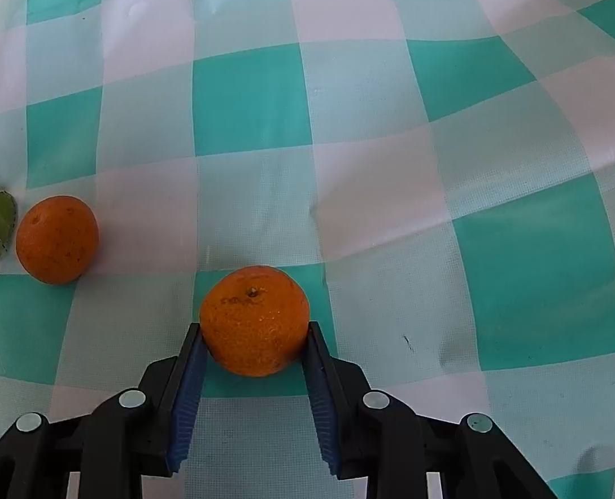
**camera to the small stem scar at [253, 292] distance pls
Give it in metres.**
0.107 m.

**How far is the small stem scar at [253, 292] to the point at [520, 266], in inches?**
3.6 in.

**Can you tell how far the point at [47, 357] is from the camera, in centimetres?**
11.1 cm.

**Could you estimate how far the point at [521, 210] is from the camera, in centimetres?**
10.3 cm.

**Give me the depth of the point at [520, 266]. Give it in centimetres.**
10.3 cm.

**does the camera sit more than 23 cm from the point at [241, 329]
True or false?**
False.

